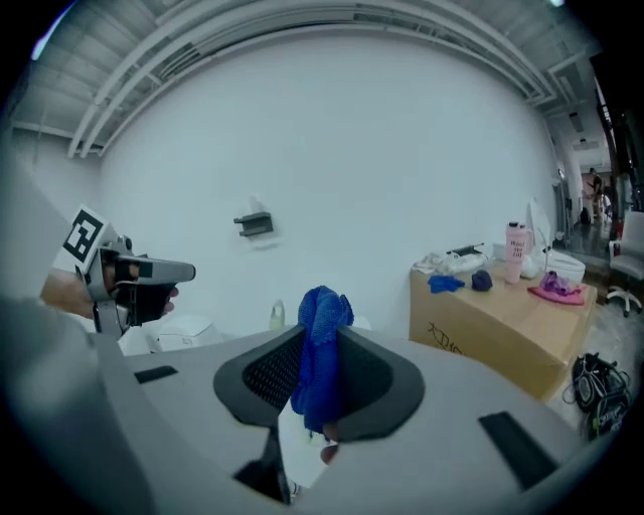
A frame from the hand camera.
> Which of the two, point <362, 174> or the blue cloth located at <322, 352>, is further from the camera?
Point <362, 174>.
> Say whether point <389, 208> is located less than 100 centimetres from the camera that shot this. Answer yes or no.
Yes.
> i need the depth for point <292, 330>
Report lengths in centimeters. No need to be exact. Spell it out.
Ten centimetres.
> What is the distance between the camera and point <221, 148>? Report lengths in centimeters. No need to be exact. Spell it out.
Sixty-six centimetres.
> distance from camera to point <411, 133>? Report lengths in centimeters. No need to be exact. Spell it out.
Sixty-six centimetres.
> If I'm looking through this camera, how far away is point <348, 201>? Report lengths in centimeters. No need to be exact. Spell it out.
Seventy-four centimetres.
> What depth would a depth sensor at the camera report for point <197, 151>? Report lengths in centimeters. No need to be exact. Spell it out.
Sixty-six centimetres.
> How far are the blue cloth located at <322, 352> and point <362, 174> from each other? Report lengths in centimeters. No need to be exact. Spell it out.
Eighty-one centimetres.
